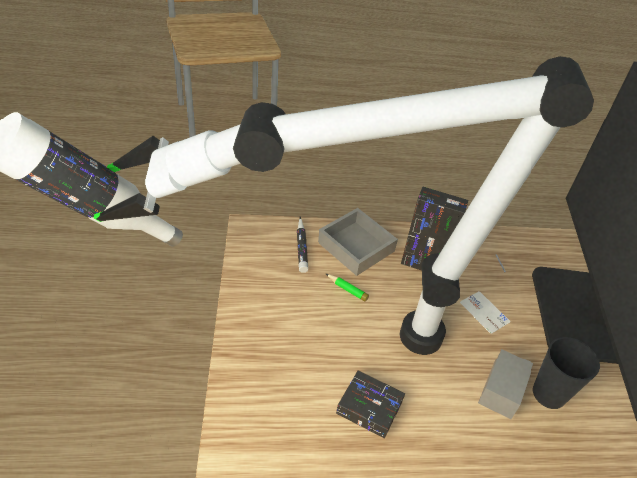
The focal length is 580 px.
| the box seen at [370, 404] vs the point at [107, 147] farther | the point at [107, 147] |
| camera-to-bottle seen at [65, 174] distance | 31 inches |
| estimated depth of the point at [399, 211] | 102 inches |
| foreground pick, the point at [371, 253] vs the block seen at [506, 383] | the block seen at [506, 383] |
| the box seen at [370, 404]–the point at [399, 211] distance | 69 inches |
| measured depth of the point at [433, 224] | 42 inches |
